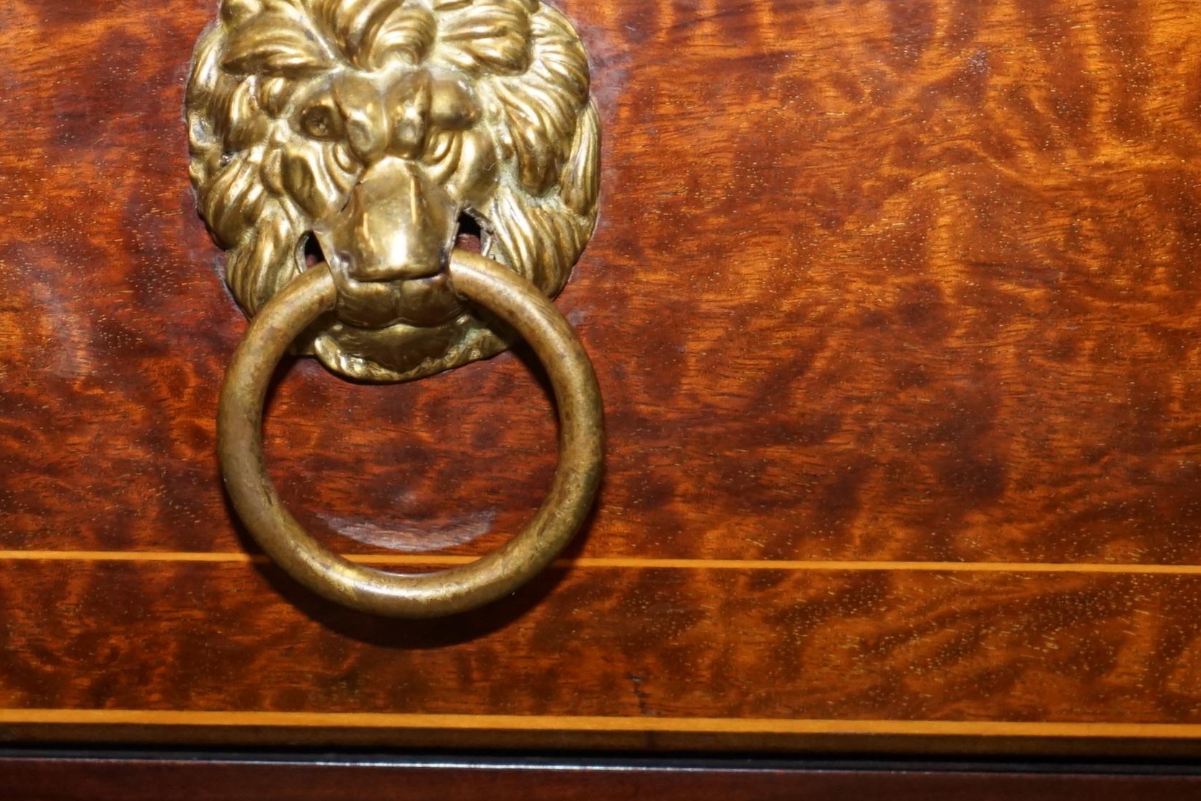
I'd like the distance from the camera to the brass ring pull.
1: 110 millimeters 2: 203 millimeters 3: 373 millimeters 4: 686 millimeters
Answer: 3: 373 millimeters
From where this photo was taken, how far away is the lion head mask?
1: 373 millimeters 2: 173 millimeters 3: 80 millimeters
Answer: 1: 373 millimeters
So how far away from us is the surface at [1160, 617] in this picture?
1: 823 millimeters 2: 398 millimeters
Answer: 2: 398 millimeters
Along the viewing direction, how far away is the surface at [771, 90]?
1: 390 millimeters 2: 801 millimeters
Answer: 1: 390 millimeters
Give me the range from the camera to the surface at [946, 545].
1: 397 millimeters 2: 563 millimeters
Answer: 1: 397 millimeters
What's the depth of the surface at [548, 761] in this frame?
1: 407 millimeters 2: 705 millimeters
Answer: 1: 407 millimeters
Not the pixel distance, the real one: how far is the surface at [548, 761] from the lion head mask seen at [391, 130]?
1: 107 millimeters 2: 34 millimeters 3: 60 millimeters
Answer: 1: 107 millimeters
